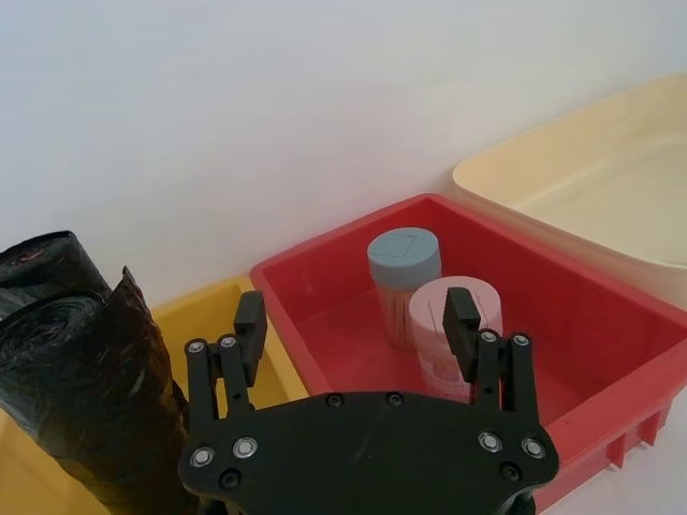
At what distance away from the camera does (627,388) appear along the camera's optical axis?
19.5cm

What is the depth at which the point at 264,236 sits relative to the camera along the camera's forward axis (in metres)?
0.369

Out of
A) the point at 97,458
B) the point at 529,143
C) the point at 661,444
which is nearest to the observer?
the point at 97,458

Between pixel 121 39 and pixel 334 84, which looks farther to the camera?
pixel 334 84

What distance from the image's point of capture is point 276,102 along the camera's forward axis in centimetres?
32.3

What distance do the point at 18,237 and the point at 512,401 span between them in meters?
0.314

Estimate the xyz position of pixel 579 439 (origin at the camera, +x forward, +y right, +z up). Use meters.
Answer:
(0.180, 0.102, -0.078)

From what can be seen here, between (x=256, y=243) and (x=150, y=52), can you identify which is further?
(x=256, y=243)

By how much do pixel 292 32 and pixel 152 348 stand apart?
0.824 feet

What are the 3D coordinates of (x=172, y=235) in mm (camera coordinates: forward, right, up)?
(331, -134, 19)

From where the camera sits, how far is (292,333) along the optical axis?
0.277 meters

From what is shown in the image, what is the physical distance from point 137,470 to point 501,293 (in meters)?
0.280

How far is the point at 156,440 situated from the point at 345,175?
0.262 metres

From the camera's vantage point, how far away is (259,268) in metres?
0.362

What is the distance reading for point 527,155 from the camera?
0.467 metres

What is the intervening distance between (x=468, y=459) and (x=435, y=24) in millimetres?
372

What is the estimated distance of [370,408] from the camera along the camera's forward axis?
113 mm

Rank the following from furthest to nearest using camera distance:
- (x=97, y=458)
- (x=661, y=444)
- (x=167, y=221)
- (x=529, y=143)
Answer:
(x=529, y=143), (x=167, y=221), (x=661, y=444), (x=97, y=458)

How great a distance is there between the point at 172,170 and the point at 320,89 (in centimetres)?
13.2

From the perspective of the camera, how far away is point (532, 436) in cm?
10.7

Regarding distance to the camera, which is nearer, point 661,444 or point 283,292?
point 661,444

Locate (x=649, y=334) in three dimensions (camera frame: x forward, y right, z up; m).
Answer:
(0.235, 0.173, -0.042)

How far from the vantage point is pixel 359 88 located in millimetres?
355
